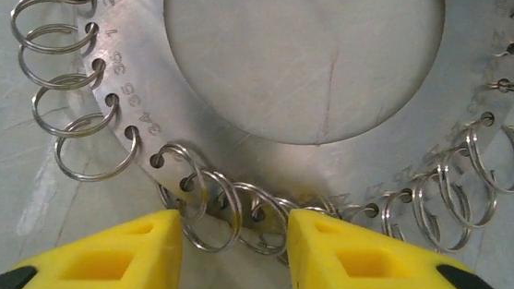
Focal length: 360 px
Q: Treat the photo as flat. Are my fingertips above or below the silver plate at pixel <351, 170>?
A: below
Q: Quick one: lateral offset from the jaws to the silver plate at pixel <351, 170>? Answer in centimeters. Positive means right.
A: 4
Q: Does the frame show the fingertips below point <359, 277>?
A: no
